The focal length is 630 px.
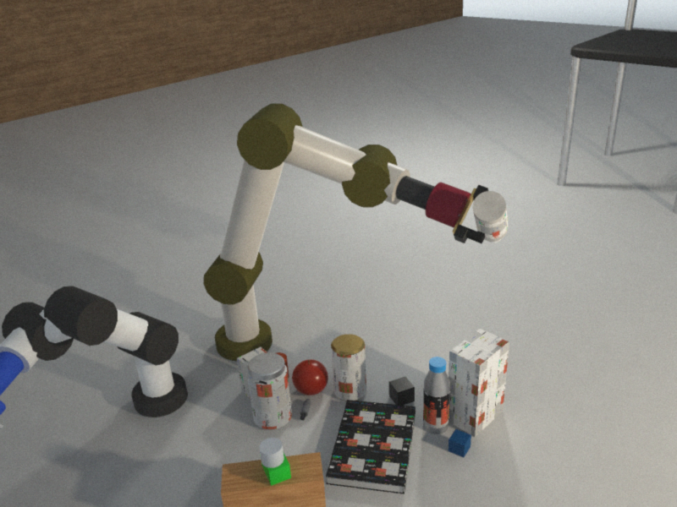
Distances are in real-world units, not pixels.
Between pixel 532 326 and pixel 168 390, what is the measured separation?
32.04 inches

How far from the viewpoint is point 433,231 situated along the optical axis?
6.228ft

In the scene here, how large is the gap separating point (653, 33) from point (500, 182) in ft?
2.286

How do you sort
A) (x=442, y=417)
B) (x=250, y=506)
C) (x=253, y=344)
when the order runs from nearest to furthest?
(x=250, y=506), (x=442, y=417), (x=253, y=344)

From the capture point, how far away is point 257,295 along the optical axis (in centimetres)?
162.4

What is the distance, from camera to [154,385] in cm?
122.3

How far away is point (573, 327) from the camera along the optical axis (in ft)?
4.700

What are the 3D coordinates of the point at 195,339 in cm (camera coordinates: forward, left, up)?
(146.4, 33.2, -20.0)

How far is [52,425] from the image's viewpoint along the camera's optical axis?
48.42 inches

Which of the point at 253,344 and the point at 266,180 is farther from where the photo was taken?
the point at 253,344

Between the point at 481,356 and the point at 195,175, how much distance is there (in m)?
1.637

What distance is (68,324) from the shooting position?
3.353 feet

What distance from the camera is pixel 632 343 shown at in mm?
1370

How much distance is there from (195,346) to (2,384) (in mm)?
491

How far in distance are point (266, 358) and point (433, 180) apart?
4.214ft

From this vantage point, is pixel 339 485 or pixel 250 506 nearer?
pixel 250 506

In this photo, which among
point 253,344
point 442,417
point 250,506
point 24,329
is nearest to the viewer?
point 250,506

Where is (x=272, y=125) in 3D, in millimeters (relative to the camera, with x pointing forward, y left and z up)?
(1112, 116, 227)

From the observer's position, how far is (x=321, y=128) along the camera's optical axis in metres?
2.896

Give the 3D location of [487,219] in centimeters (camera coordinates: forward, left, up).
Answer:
(108.9, -25.7, 5.9)

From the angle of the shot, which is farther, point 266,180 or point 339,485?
point 266,180

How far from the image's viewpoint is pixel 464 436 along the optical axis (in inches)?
43.70

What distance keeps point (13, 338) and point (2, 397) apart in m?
0.358
